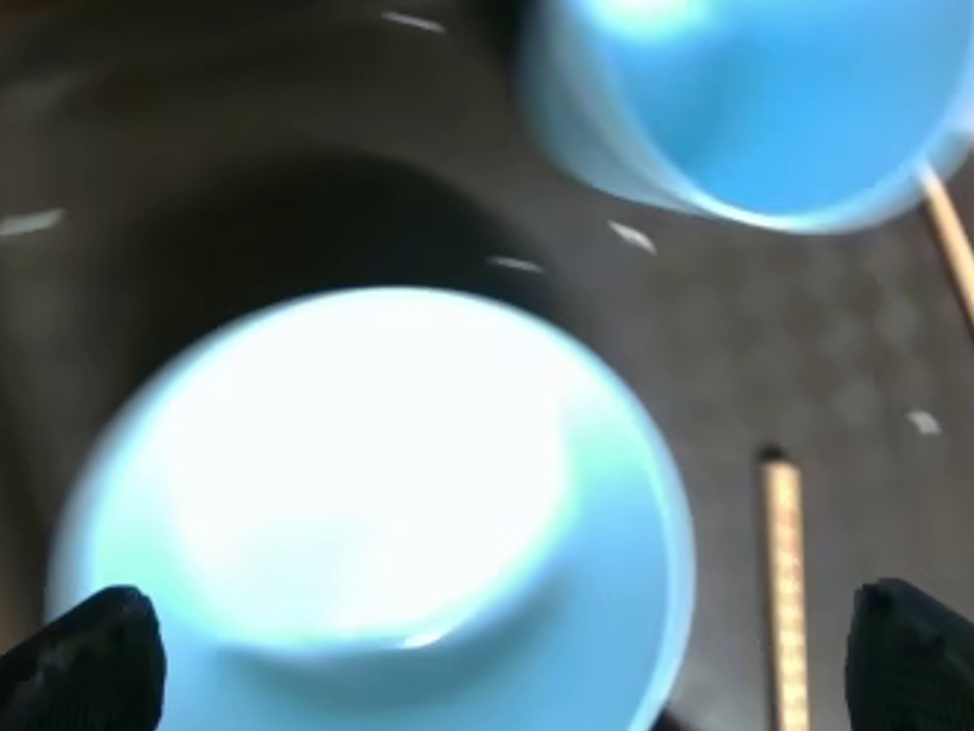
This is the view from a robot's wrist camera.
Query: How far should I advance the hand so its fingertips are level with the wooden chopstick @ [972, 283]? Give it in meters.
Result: Around 0.161 m forward.
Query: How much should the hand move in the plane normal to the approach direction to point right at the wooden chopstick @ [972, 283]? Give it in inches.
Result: It's 5.0 in to the right and 1.5 in down in the gripper's frame.
